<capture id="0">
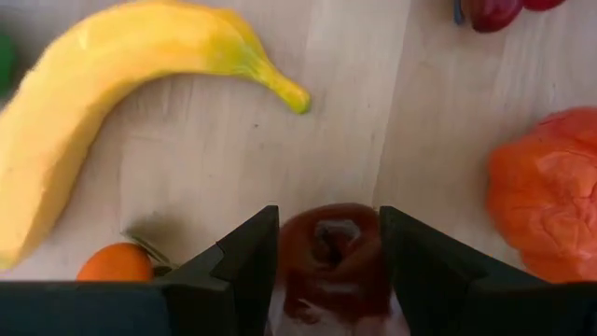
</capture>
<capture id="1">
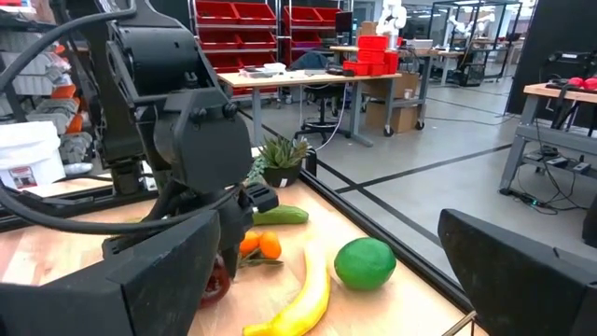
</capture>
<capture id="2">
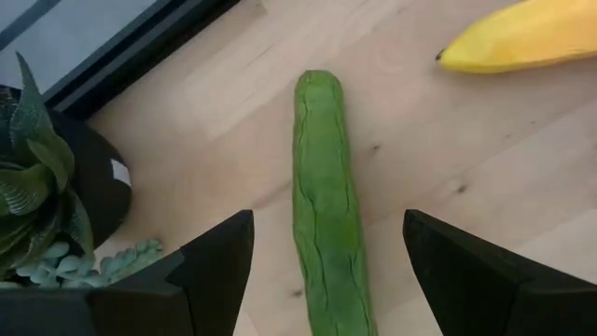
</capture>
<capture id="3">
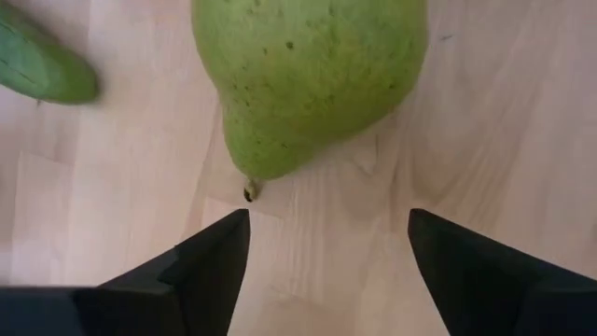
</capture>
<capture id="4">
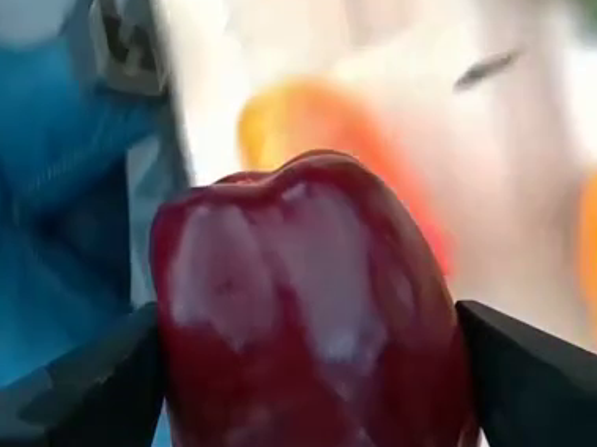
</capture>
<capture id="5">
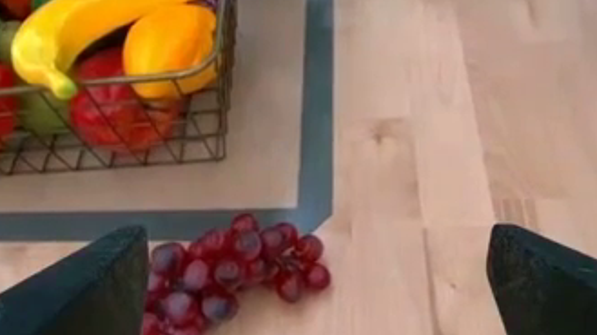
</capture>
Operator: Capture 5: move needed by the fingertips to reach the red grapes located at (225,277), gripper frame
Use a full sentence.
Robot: Your fingertips get to the red grapes located at (225,277) if you move the hand 3.3 cm to the left, 12.9 cm down and 20.1 cm forward.
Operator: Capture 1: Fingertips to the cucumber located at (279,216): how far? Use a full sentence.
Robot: The cucumber located at (279,216) is located 44.4 cm from the end effector's fingertips.
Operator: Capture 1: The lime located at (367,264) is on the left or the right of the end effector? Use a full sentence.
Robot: Aligning the TCP with the lime located at (367,264) requires a shift to the right.
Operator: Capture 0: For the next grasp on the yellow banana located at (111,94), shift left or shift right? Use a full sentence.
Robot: Relative to the end effector, the yellow banana located at (111,94) falls on the left.
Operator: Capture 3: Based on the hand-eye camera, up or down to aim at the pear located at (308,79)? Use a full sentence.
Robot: In the camera picture, the vertical way to aim at the pear located at (308,79) is up.
